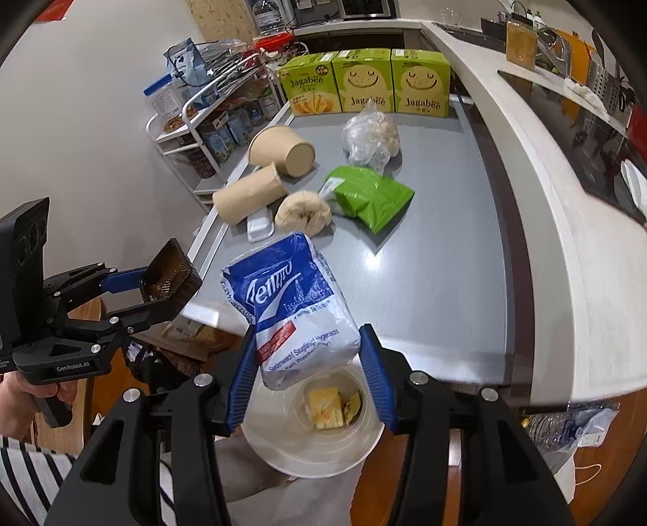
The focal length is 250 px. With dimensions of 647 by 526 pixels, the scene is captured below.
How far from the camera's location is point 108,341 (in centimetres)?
11.2

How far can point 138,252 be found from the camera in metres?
0.64

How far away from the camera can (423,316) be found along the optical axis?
0.21 m

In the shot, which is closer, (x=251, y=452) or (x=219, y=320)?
(x=219, y=320)

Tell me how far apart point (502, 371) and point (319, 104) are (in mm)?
507

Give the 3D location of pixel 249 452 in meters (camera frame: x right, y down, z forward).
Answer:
(-0.126, 0.363, 0.398)

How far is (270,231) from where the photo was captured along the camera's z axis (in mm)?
301

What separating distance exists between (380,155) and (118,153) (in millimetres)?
705

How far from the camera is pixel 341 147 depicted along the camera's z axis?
357 millimetres

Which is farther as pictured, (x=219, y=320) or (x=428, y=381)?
(x=219, y=320)

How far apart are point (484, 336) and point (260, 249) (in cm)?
20.7

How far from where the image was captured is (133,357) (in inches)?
29.88

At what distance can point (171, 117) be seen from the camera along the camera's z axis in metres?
0.51

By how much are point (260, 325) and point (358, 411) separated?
0.56m

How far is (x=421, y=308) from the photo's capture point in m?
0.21

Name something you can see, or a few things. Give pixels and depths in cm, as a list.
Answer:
- white bin [282, 445]: 42.9 cm
- blue-and-white tissue pack [297, 307]: 11.5 cm
- table [445, 263]: 22.8 cm

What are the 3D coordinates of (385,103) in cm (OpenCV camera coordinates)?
(13.6, -31.0, 36.6)

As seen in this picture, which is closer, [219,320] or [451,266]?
[451,266]
